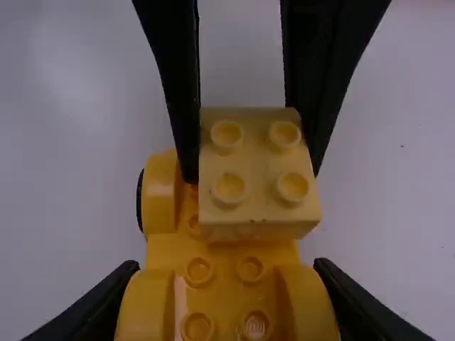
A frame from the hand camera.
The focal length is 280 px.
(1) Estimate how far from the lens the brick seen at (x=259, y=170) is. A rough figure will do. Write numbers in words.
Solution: eight centimetres
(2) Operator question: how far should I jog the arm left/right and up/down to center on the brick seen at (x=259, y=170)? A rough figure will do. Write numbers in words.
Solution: one centimetre right / four centimetres up
